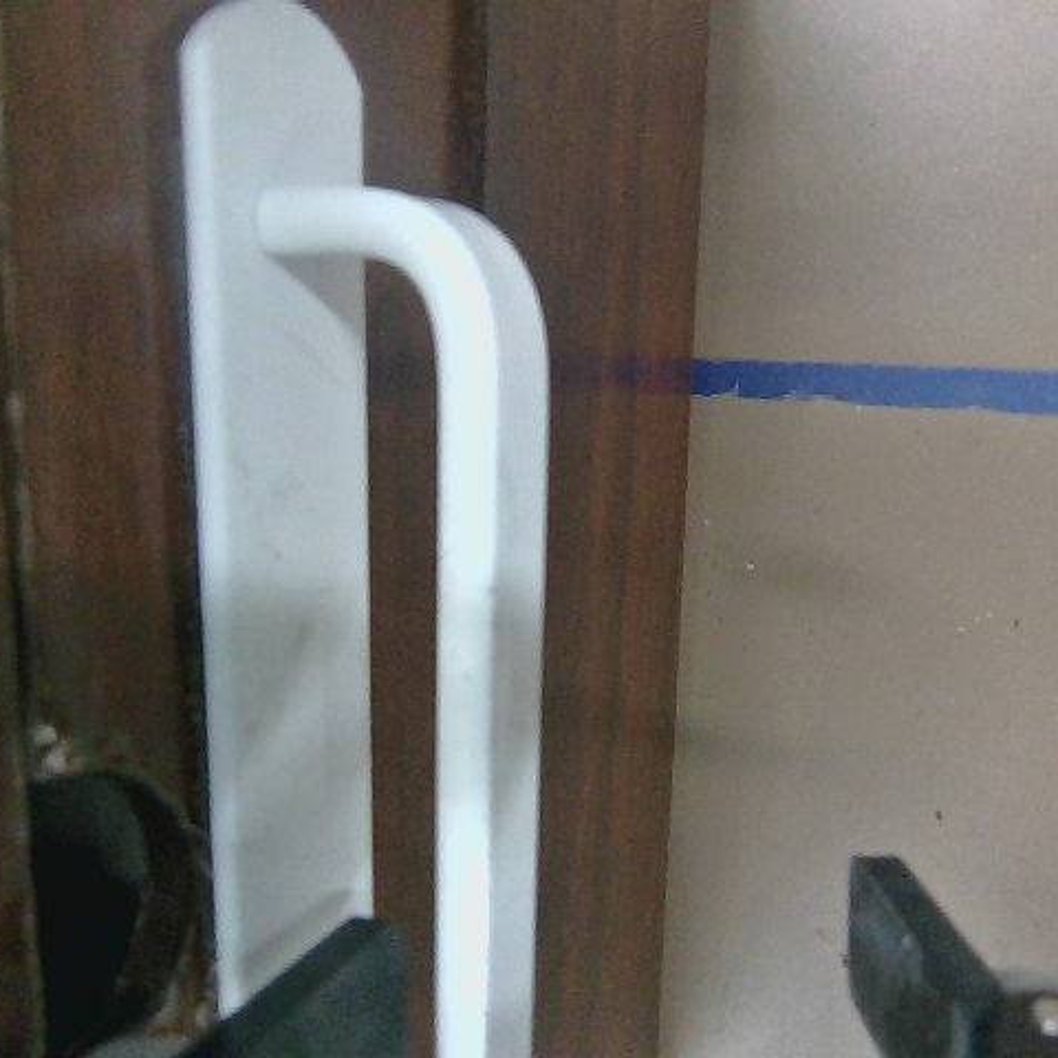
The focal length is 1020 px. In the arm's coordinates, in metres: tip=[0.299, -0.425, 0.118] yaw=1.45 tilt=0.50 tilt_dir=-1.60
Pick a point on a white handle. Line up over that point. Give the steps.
White handle: at (459, 263)
Spot straight below the gripper: (613, 905)
Error right in the picture ≈ 0.004 m
Error up in the picture ≈ 0.093 m
Picture right, in the arm's axes = (cos(yaw), sin(yaw)) = (cos(1.45), sin(1.45)) = (0.121, 0.993)
Picture up, in the arm's axes = (-sin(yaw), cos(yaw)) = (-0.993, 0.121)
Move = error right × picture right + error up × picture up = 0.004 × (0.121, 0.993) + 0.093 × (-0.993, 0.121) = (-0.092, 0.015) m
Target = tip + move = (0.299, -0.425) + (-0.092, 0.015) = (0.207, -0.410) m
Distance to move = √((-0.092)² + 0.015²) = 0.093 m
Lined up to begin with (within 0.02 m)? 0.093 ≥ 0.02, so no
